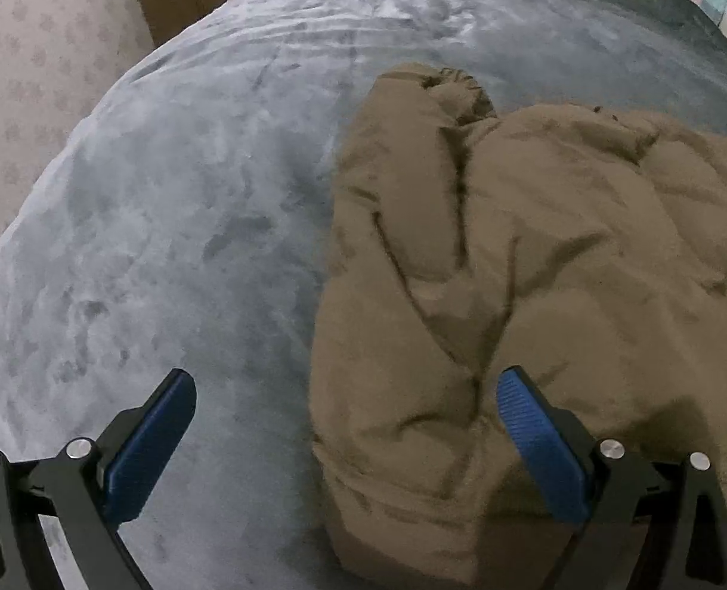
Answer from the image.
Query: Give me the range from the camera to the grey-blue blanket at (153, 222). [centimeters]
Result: approx. 22.6 centimeters
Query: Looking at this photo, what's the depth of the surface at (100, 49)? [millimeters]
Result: approx. 951 millimeters
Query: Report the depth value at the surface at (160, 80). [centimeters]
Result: approx. 36.0 centimeters
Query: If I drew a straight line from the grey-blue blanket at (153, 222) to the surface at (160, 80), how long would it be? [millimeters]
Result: approx. 287 millimeters
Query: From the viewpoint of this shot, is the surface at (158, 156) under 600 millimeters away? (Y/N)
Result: Y
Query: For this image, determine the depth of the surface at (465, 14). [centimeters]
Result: approx. 46.7 centimeters
